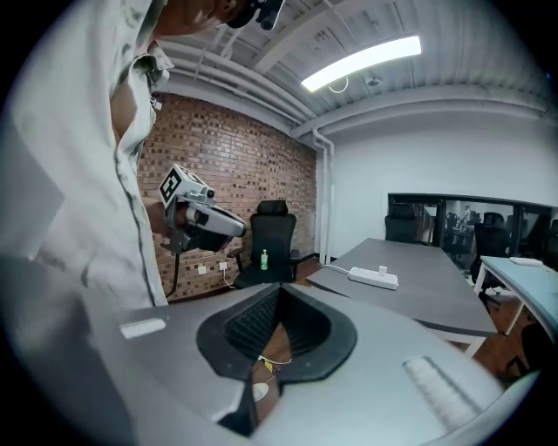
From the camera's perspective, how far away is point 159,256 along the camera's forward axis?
944 mm

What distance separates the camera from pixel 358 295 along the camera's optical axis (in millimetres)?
398

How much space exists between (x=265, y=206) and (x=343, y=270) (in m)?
0.98

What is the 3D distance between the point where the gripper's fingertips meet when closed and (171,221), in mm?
186

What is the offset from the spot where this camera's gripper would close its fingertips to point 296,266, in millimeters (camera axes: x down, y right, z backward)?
(346, 146, -980)

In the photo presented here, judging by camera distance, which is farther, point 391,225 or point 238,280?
point 391,225

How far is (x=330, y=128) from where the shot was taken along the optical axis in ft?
5.39

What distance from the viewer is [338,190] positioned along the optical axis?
2.09 meters

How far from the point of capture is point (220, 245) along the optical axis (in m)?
0.24

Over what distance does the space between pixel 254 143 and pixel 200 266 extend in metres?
1.58

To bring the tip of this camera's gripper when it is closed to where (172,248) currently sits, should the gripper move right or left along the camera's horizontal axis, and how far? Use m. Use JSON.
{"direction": "left", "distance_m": 0.191}

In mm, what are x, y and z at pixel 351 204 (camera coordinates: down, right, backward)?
(-261, 1152, -1944)

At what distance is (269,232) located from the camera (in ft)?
4.30

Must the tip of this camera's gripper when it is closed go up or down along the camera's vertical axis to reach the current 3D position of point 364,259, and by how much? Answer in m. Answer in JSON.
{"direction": "down", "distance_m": 0.187}

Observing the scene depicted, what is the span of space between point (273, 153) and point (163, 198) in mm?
1788

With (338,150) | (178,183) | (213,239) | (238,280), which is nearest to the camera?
(178,183)

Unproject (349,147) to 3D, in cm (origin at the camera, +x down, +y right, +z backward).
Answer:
(-123.4, 117.2, -190.6)

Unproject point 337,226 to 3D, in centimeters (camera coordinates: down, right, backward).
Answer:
(9.4, 98.8, -213.1)

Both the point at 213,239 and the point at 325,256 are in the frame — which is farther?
the point at 325,256

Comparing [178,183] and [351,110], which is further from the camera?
[351,110]

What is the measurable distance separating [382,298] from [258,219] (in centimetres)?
118.7

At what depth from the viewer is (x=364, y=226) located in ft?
5.97

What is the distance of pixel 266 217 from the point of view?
134.6 cm

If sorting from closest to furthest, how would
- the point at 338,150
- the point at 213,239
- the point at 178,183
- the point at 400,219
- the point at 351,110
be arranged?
the point at 178,183 → the point at 213,239 → the point at 351,110 → the point at 400,219 → the point at 338,150

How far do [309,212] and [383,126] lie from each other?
192.6 cm

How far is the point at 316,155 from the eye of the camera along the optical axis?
7.973 feet

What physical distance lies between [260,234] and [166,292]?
114.2cm
